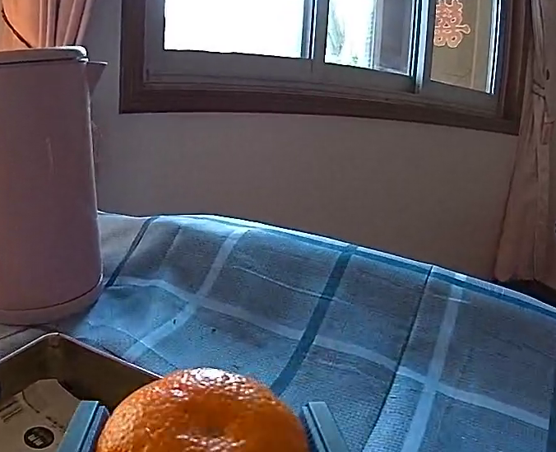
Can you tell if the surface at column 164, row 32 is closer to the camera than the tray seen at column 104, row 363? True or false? False.
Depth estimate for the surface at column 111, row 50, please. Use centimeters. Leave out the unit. 106.3
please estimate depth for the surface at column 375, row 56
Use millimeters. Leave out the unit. 1705
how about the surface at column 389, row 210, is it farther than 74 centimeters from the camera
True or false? True.
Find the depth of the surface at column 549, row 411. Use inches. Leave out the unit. 12.6
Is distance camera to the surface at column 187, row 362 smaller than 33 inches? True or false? True.
